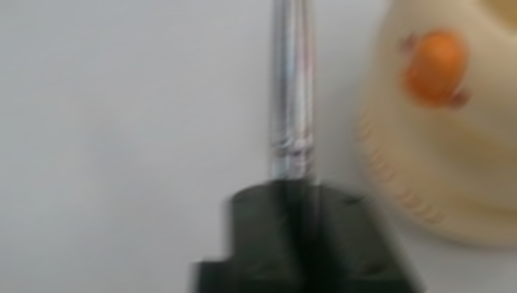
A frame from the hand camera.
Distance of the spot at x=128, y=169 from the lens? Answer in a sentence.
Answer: Seen from the camera, the spot at x=128, y=169 lies at a depth of 23.8 cm.
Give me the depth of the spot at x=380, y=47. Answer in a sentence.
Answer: Relative to the camera, the spot at x=380, y=47 sits at a depth of 19.3 cm.
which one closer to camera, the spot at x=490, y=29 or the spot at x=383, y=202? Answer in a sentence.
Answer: Comparing the spot at x=490, y=29 and the spot at x=383, y=202, the smaller distance from the camera belongs to the spot at x=490, y=29.
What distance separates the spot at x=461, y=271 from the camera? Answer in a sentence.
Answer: The z-distance from the camera to the spot at x=461, y=271 is 21.4 cm.
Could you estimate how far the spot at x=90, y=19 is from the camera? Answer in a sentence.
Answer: Seen from the camera, the spot at x=90, y=19 lies at a depth of 28.0 cm.
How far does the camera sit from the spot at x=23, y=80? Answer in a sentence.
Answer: From the lens, the spot at x=23, y=80 is about 26.2 cm away.
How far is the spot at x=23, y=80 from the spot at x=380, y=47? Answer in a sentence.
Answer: The direct distance between the spot at x=23, y=80 and the spot at x=380, y=47 works out to 16.6 cm.
